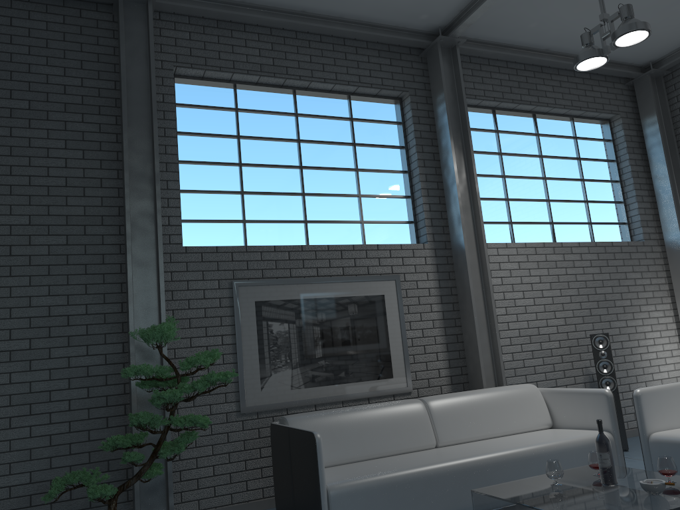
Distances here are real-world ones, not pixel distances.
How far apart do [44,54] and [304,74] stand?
2.07 meters

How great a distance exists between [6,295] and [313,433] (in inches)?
92.2

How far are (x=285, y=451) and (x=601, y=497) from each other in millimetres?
1821

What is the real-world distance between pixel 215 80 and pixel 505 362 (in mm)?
3626

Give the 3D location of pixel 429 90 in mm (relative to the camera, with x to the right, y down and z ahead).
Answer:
(872, -1604, 5748)

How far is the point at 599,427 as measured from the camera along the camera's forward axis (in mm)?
2975

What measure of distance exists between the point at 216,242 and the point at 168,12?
1926 millimetres

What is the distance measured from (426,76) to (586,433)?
355 cm

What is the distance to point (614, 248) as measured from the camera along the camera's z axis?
631 centimetres

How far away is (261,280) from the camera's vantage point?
15.4 feet

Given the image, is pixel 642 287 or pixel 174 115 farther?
pixel 642 287

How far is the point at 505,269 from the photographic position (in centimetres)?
568

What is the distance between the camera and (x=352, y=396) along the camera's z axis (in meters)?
4.79

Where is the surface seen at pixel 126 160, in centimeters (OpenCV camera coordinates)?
(-151, -67, 418)

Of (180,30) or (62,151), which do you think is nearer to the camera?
(62,151)

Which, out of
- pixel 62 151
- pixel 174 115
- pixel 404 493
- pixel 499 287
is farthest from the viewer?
pixel 499 287

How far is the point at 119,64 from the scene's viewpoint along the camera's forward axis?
439cm

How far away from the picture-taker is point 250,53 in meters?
5.06

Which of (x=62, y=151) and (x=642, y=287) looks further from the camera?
(x=642, y=287)

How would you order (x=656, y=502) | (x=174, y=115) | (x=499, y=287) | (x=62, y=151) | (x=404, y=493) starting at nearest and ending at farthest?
(x=656, y=502) → (x=404, y=493) → (x=62, y=151) → (x=174, y=115) → (x=499, y=287)

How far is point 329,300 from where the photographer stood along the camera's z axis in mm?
4883

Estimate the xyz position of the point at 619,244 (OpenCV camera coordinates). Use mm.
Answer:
(3010, -111, 6349)

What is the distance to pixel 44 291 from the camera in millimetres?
4074
